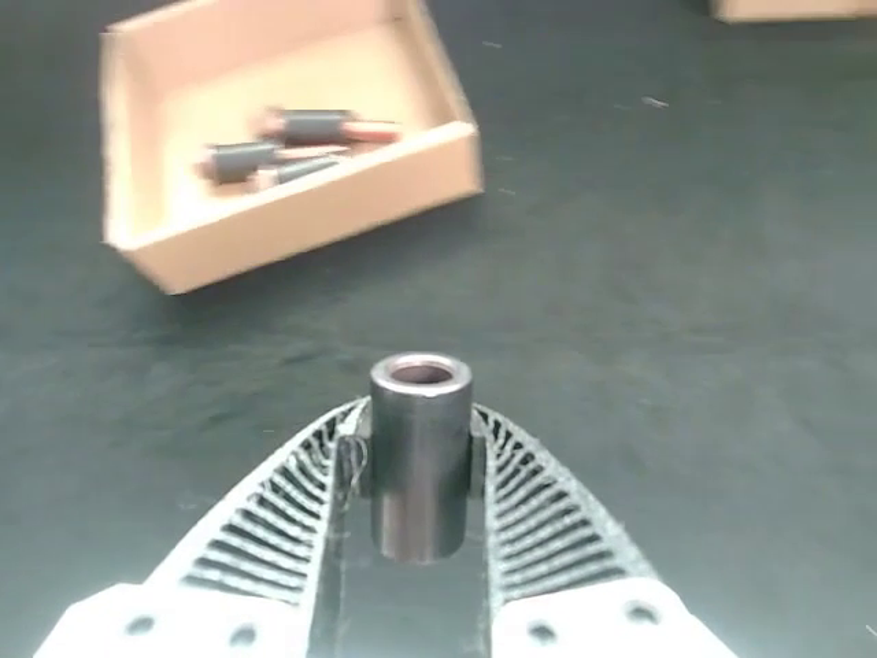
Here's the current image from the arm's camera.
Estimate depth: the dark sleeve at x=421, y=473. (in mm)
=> roughly 118 mm
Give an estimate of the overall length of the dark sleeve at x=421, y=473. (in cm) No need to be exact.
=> roughly 4 cm
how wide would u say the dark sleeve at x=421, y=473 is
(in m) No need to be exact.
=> roughly 0.02 m
